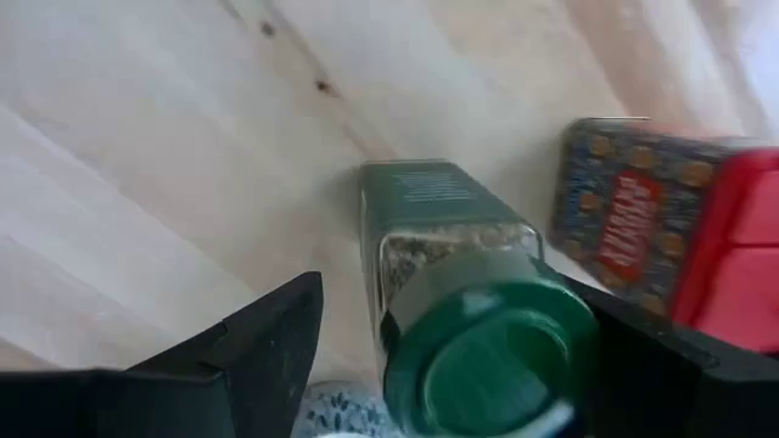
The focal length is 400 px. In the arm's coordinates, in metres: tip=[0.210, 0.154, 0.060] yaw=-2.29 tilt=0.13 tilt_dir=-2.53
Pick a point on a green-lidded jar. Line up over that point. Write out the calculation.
Green-lidded jar: at (469, 305)
Going straight down, the gripper lands at: (435, 287)
Gap right in the image ≈ -0.003 m
Gap up in the image ≈ 0.020 m (as if seen from straight overhead; perspective puts the point's pixel below the landing spot)
Image right, in the arm's axes = (cos(yaw), sin(yaw)) = (cos(-2.29), sin(-2.29)) = (-0.659, -0.752)
Image up, in the arm's axes = (-sin(yaw), cos(yaw)) = (0.752, -0.659)
Move = gap right × image right + gap up × image up = -0.003 × (-0.659, -0.752) + 0.020 × (0.752, -0.659) = (0.017, -0.011) m
New position = tip + move = (0.210, 0.154) + (0.017, -0.011) = (0.227, 0.143) m
Length of the move = √(0.017² + (-0.011)²) = 0.02025 m
Lined up before moving (within 0.02 m)? 0.02025 ≥ 0.02, so no
